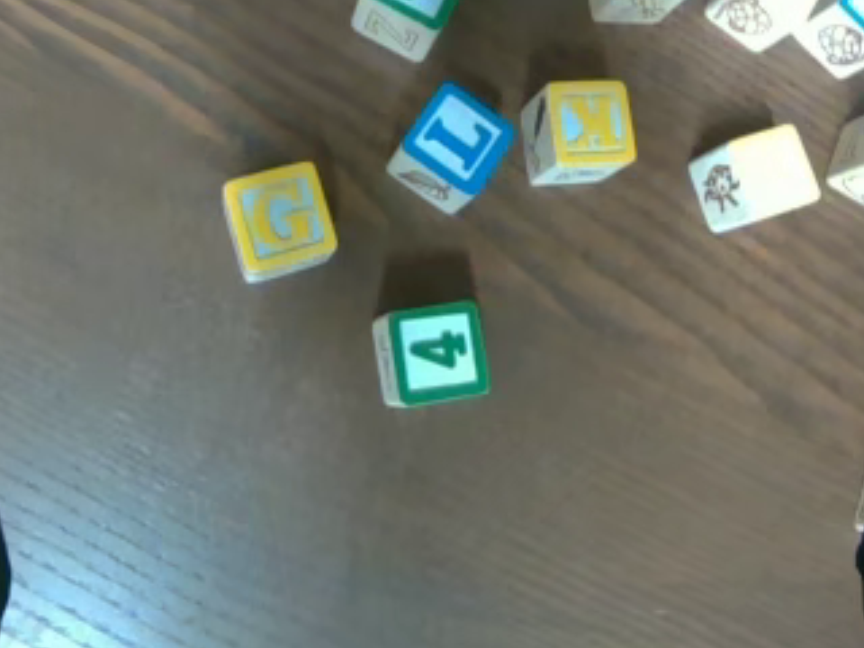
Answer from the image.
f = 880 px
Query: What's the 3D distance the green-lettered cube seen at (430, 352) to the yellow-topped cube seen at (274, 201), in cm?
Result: 6.9cm
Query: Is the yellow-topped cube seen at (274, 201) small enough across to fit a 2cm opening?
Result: no
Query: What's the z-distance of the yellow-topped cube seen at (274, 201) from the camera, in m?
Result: 0.278m
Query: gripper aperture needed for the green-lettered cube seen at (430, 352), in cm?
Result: 3.3cm
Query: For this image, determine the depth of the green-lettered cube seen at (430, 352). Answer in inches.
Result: 11.0in
